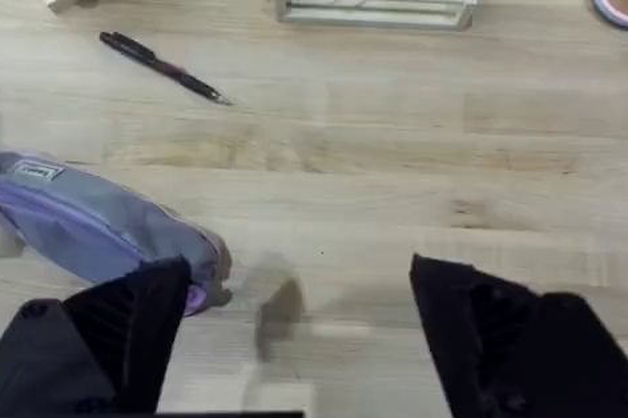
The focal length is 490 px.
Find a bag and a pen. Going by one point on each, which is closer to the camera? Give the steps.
Bag: pixel (93, 218), depth: about 34.2 cm
Pen: pixel (161, 65), depth: about 46.6 cm
Depths: 34.2 < 46.6
Closer: bag
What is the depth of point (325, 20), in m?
0.471
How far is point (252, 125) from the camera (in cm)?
45.9
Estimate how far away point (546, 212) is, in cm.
43.7
